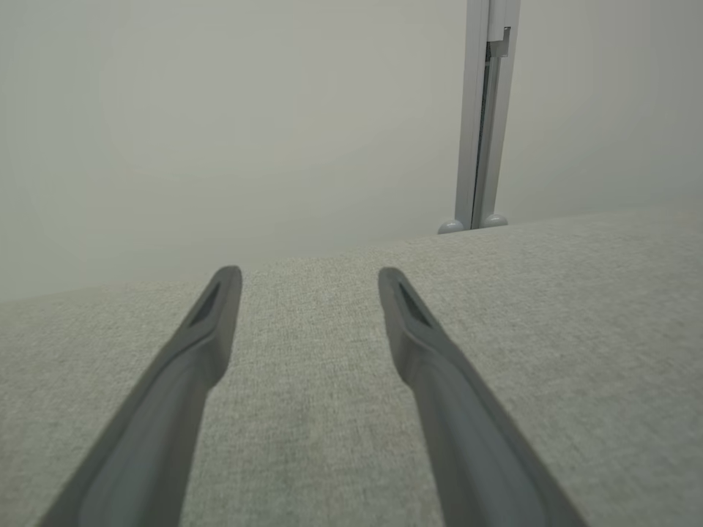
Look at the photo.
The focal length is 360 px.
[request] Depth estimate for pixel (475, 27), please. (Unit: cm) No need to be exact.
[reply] 45 cm.
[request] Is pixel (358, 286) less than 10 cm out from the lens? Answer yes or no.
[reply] No.
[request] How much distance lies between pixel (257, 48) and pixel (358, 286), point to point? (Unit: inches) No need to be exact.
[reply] 15 in.
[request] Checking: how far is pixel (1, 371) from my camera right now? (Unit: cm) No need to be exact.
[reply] 16 cm.
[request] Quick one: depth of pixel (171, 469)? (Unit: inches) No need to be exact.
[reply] 2 in.
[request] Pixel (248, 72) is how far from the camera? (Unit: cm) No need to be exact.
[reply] 43 cm.
